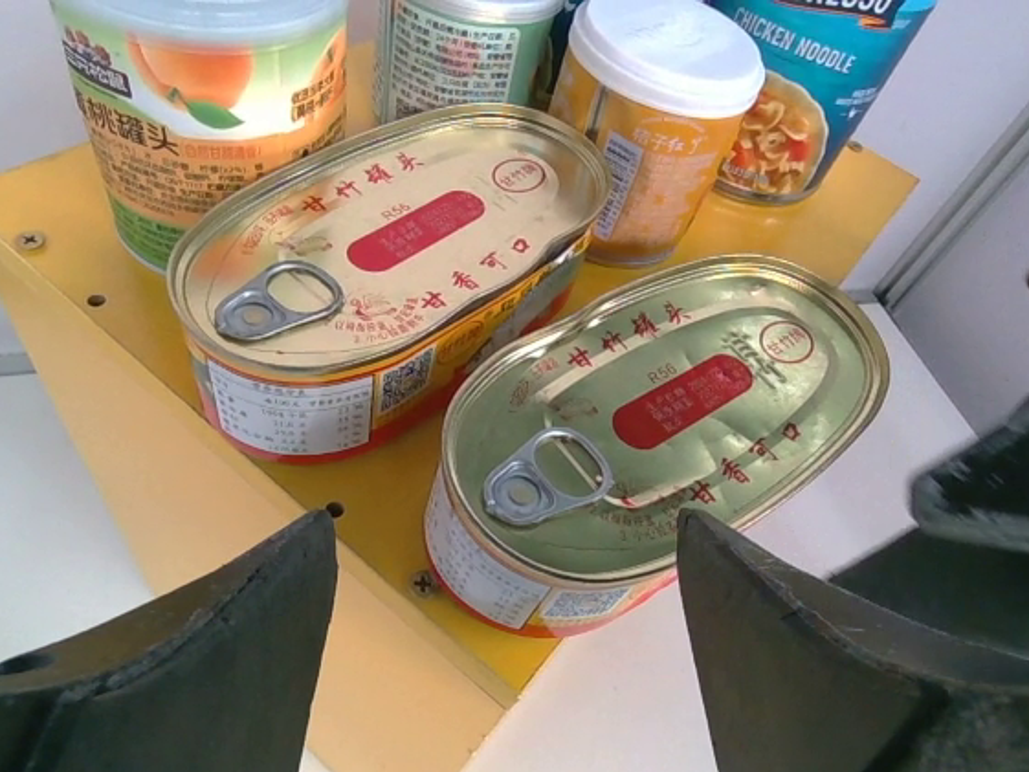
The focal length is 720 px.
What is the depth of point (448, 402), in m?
0.22
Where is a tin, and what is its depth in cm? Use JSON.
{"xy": [707, 386], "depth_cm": 19.4}
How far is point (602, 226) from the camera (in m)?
0.26
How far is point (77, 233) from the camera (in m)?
0.23
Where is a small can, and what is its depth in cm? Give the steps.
Position in the image: (446, 54)
Edges: (376, 61), (540, 61)
Apparent span = 540 − 376 = 164 px
Physical span ≈ 6.1 cm
Depth = focal length × physical span / apparent span = 720 × 6.1 / 164 = 26.8 cm
